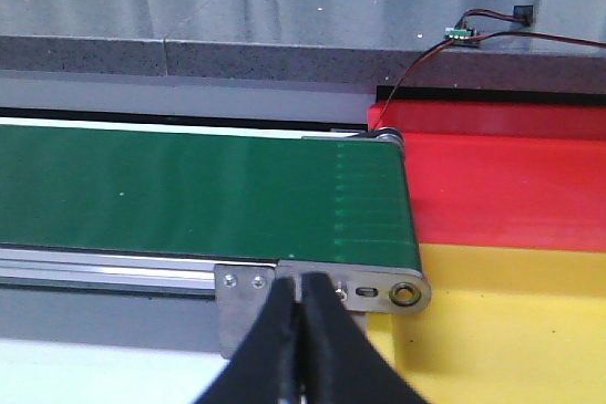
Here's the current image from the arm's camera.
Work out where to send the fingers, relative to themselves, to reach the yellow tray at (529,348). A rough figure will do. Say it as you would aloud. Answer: right by one hundred thirty-four millimetres; down by one hundred forty-two millimetres; forward by one hundred seventy-one millimetres
